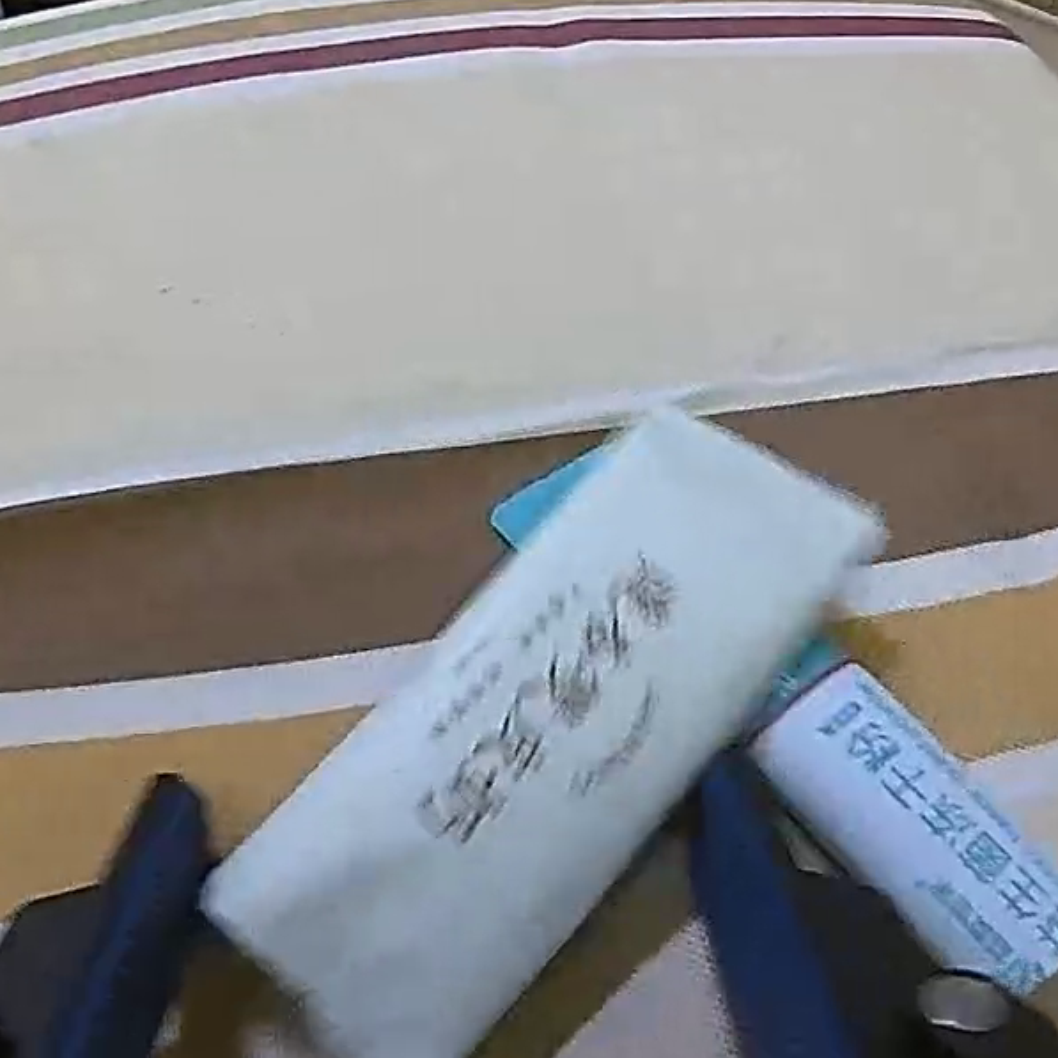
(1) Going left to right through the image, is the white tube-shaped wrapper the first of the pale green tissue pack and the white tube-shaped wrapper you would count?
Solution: No.
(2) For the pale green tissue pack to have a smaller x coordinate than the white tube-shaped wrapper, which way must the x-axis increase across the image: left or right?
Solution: Right.
